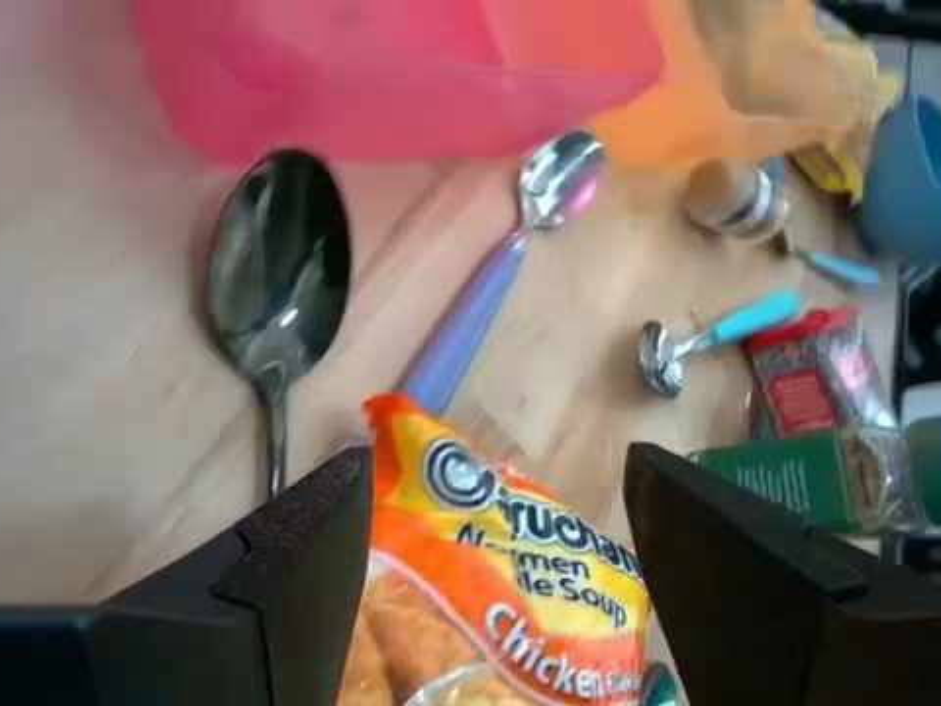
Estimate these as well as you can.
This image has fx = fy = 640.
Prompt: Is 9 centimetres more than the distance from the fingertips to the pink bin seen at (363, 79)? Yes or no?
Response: No.

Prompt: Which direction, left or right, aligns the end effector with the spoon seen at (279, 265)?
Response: Left.

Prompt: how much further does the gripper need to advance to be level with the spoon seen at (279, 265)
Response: 8.7 centimetres.

